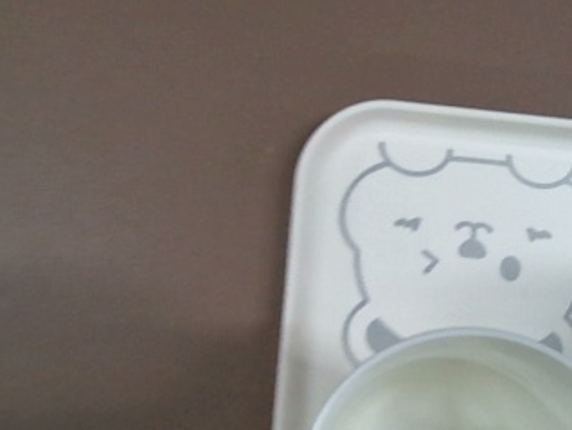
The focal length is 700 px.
[request] How far is pixel (33, 62) from where the picture was taken? Give it in centimetres. Answer in JSON.
[reply] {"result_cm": 28.0}
[request] Depth to pixel (407, 286), please. Give it in centimetres. Answer in JSON.
[reply] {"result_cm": 26.4}
[request] How far apart, point to point, are pixel (407, 286) and pixel (258, 297)? Give it in centimetres. Answer in JSON.
[reply] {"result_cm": 5.7}
[request] Say the depth of pixel (87, 362). Give it in centimetres. Answer in JSON.
[reply] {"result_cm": 26.9}
[request] Between pixel (33, 62) and pixel (479, 119), how far is it? Give it in centimetres. Answer in JSON.
[reply] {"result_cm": 17.3}
[request] Q: distance between pixel (180, 101) and pixel (87, 362)? Give it in centimetres. Answer in JSON.
[reply] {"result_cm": 10.6}
